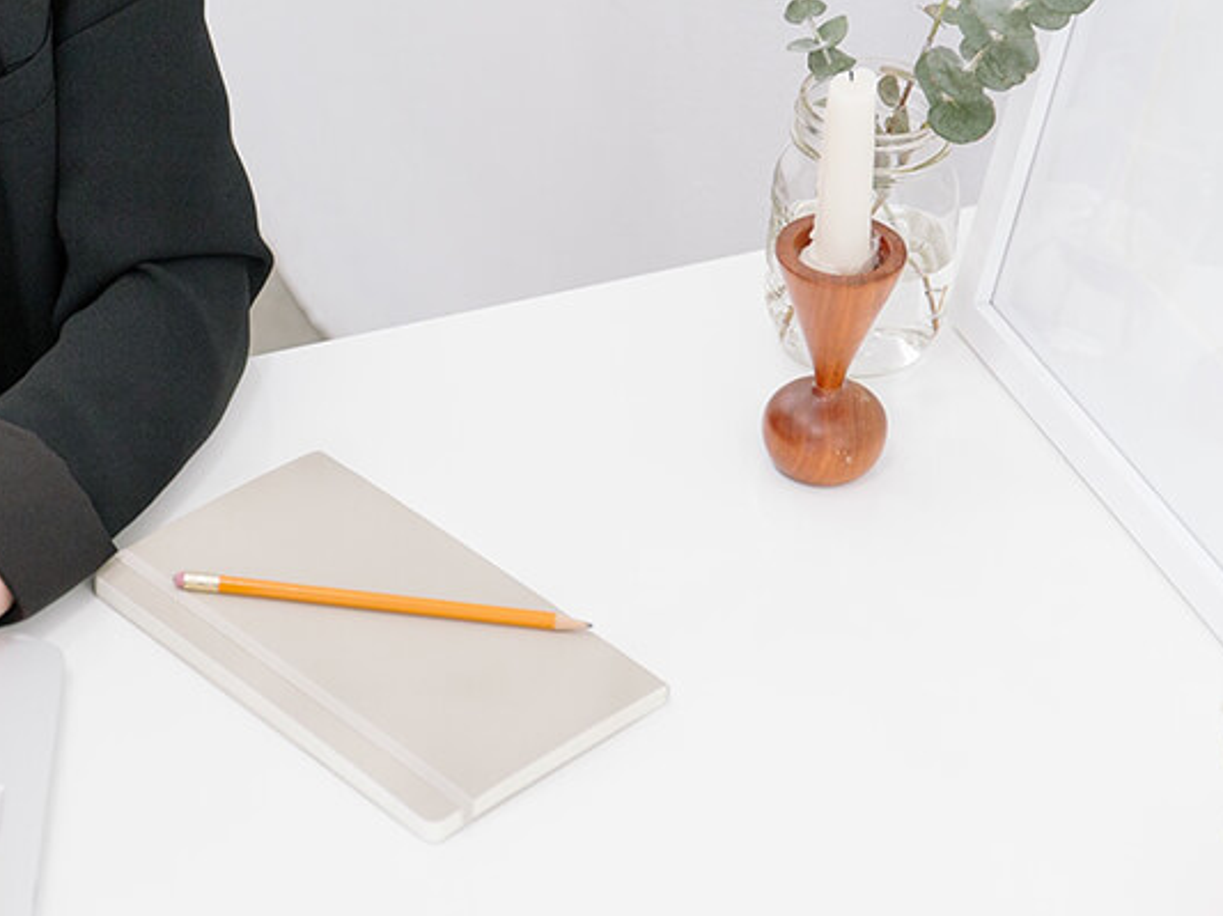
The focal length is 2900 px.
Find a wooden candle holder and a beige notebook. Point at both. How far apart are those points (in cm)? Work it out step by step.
Wooden candle holder: pixel (834, 336), depth ≈ 134.8 cm
Beige notebook: pixel (365, 662), depth ≈ 126.9 cm
Difference in the image plane ≈ 26.2 cm
Depth difference = 134.8 - 126.9 = 7.9 cm
Total distance = √(difference in the image plane² + depth difference²) = √(26.2² + 7.9²) = 27.4 cm
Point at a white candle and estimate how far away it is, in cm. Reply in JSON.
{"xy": [847, 177], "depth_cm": 131.3}
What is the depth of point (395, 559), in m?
1.325
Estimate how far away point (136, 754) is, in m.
1.239
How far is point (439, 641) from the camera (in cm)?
128.0
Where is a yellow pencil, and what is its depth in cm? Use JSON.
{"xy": [375, 600], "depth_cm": 129.4}
